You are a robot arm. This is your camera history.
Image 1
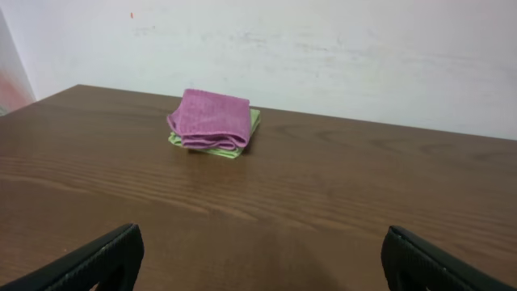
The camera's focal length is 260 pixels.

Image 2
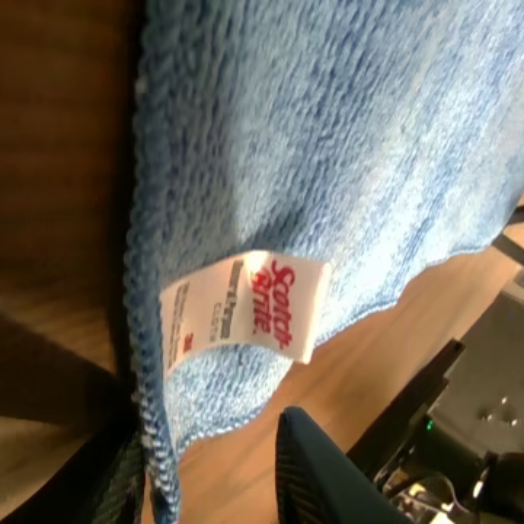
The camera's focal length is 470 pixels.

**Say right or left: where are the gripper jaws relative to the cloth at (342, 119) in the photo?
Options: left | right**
left

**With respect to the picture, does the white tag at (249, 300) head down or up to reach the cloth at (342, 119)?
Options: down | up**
up

